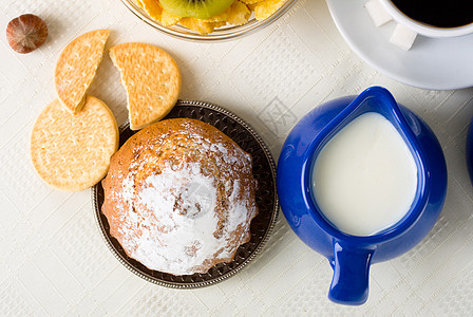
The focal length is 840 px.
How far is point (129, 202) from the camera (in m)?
0.502
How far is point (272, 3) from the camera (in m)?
0.484
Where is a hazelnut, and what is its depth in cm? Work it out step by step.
Pixel: (26, 33)
Endpoints: (7, 40), (46, 25)
Span in the image = √((46 - 7)² + (40 - 25)²) = 42 px
Actual span ≈ 2.7 cm
Depth = focal length · actual span / span in the image = 840 · 2.7 / 42 = 54.0 cm
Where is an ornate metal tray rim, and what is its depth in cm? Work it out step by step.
Pixel: (228, 273)
Endpoints: (139, 275), (258, 135)
Span in the image = √((258 - 139)² + (275 - 135)²) = 184 px
Actual span ≈ 11.7 cm
Depth = focal length · actual span / span in the image = 840 · 11.7 / 184 = 53.4 cm
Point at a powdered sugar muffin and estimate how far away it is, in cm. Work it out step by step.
Pixel: (180, 197)
Endpoints: (158, 123), (202, 272)
Span in the image = √((202 - 158)² + (272 - 123)²) = 155 px
Actual span ≈ 9.3 cm
Depth = focal length · actual span / span in the image = 840 · 9.3 / 155 = 50.4 cm
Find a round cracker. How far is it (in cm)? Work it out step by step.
Pixel: (74, 145)
Endpoints: (44, 181), (106, 105)
Span in the image = √((106 - 44)² + (181 - 105)²) = 98 px
Actual span ≈ 6.3 cm
Depth = focal length · actual span / span in the image = 840 · 6.3 / 98 = 54.0 cm
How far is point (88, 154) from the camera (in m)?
0.542
